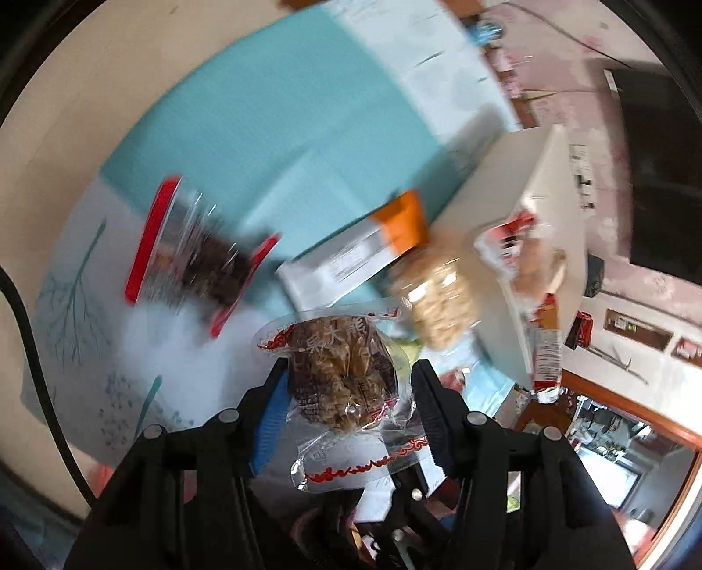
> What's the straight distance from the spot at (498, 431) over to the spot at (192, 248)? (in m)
0.182 metres
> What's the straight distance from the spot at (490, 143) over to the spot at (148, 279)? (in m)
0.375 metres
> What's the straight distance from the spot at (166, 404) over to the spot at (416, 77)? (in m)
0.362 metres
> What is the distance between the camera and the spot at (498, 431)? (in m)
0.064 metres
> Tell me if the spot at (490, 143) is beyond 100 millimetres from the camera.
yep
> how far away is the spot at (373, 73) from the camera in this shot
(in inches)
6.8 inches
